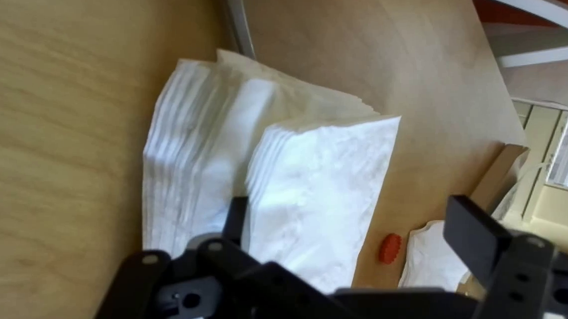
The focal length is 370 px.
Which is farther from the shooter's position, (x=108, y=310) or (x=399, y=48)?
(x=399, y=48)

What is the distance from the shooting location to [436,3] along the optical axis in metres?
0.30

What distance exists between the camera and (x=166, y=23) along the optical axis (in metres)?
0.14

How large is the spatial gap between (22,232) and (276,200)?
3.84 inches

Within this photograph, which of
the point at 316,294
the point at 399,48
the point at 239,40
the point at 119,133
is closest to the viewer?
the point at 316,294

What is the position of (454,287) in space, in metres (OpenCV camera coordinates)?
(0.227, 0.172, 0.488)

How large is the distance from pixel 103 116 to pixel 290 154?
7.5 centimetres

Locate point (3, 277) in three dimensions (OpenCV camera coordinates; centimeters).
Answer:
(-9.9, 4.2, 12.7)

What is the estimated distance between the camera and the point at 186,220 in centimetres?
15.2

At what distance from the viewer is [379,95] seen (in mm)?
273

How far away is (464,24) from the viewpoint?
346mm

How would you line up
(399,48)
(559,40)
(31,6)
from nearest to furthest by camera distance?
(31,6)
(399,48)
(559,40)

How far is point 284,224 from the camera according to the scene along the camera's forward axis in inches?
7.30

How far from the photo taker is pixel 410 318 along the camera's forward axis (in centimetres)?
8.7

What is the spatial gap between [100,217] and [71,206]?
1.2 centimetres

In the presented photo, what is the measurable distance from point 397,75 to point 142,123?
20.5 cm

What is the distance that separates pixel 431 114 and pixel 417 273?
7.03 inches

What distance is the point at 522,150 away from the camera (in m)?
0.55

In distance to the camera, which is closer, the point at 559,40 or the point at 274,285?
the point at 274,285

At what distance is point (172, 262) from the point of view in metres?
0.11

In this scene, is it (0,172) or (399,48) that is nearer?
(0,172)

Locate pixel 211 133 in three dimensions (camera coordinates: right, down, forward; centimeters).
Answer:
(-2.9, -1.1, 14.7)

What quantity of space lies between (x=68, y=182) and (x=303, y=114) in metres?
0.10
